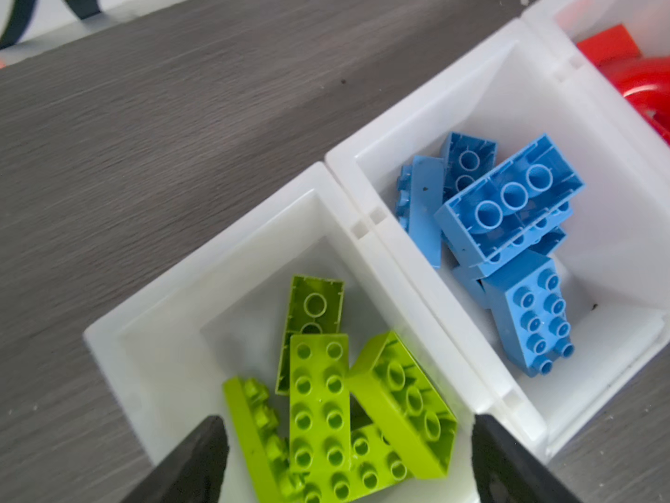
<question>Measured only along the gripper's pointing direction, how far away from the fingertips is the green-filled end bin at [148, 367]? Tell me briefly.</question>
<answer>38 mm more.</answer>
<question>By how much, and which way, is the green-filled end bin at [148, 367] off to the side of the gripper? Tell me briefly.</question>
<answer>It's 82 mm to the left.</answer>
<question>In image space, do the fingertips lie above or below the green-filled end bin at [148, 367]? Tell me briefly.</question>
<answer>The fingertips appear below the green-filled end bin at [148, 367] in the photo.</answer>
